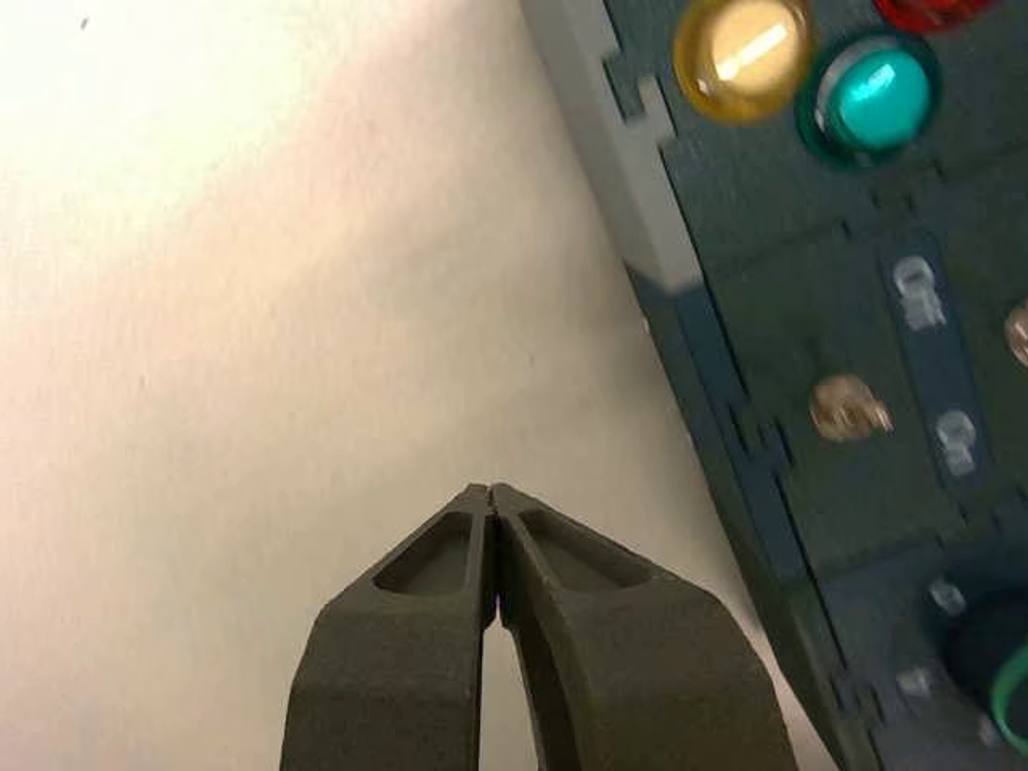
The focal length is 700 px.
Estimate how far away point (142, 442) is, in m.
0.31
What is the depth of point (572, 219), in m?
0.27
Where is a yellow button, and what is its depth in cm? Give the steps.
Location: (742, 40)
Edges: (675, 60), (808, 60)
Size in the image = 808 - 675 = 133 px
Real size ≈ 3.2 cm
Depth = focal length * real size / size in the image = 700 * 3.2 / 133 = 16.8 cm
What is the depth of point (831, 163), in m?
0.17
